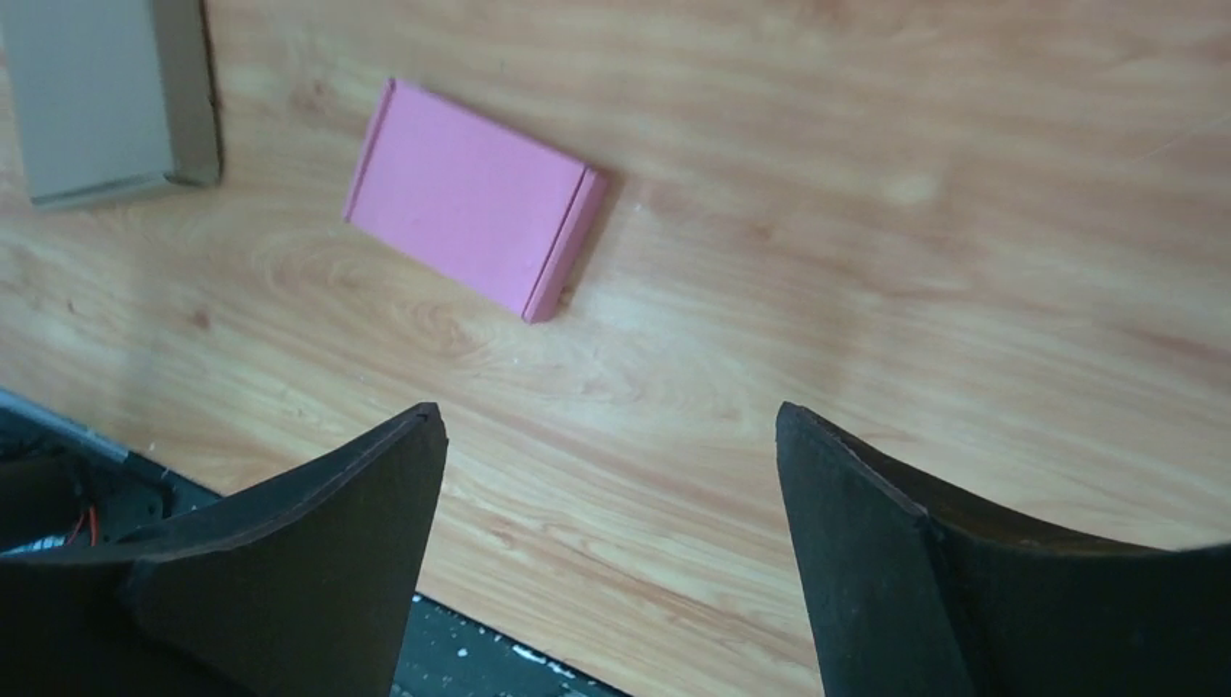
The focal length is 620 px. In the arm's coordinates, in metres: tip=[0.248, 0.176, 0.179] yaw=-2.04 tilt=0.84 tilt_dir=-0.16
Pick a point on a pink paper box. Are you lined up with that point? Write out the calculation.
Pink paper box: pixel (472, 196)
Going straight down, the gripper lands at: (710, 351)
Offset right in the image ≈ -0.117 m
Offset up in the image ≈ 0.079 m
Image right, in the arm's axes = (cos(yaw), sin(yaw)) = (cos(-2.04), sin(-2.04)) = (-0.452, -0.892)
Image up, in the arm's axes = (-sin(yaw), cos(yaw)) = (0.892, -0.452)
Move = offset right × image right + offset up × image up = -0.117 × (-0.452, -0.892) + 0.079 × (0.892, -0.452) = (0.123, 0.069) m
Goal = tip + move = (0.248, 0.176) + (0.123, 0.069) = (0.371, 0.245) m
Distance to move = √(0.123² + 0.069²) = 0.141 m
Lined up (within 0.02 m)? 0.141 ≥ 0.02, so no
